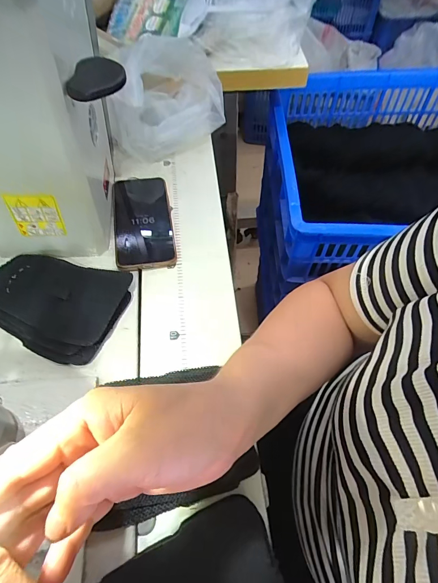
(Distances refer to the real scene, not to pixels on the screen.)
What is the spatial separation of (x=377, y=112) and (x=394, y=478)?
34.69 inches

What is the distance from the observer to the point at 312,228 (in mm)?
540

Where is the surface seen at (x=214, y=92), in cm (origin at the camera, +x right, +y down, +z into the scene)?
(-0.8, -31.6, 54.7)

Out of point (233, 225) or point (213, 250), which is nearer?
point (213, 250)

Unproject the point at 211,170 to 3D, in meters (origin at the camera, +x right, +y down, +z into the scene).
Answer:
(-0.012, -0.192, 0.547)

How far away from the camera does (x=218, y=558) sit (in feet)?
0.91

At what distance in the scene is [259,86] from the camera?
643 mm

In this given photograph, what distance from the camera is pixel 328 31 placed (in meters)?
1.38

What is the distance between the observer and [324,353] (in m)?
0.29

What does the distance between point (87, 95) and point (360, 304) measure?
11.09 inches

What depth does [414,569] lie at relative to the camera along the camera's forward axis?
178 mm

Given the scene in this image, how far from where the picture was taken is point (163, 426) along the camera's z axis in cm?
16.2

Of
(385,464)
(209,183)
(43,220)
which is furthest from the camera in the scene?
(209,183)

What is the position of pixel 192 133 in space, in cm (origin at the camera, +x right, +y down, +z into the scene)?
(-4.2, -25.0, 54.4)

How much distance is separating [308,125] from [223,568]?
887 millimetres

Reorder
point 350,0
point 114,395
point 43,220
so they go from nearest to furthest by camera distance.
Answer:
point 114,395 < point 43,220 < point 350,0

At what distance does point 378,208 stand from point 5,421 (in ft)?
2.41

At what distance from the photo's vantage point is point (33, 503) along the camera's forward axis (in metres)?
0.17

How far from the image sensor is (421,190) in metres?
0.75

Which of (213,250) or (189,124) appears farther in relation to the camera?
(189,124)

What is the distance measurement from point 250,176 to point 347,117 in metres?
0.90

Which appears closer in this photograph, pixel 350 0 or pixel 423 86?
pixel 423 86

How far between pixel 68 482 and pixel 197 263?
32.7 centimetres
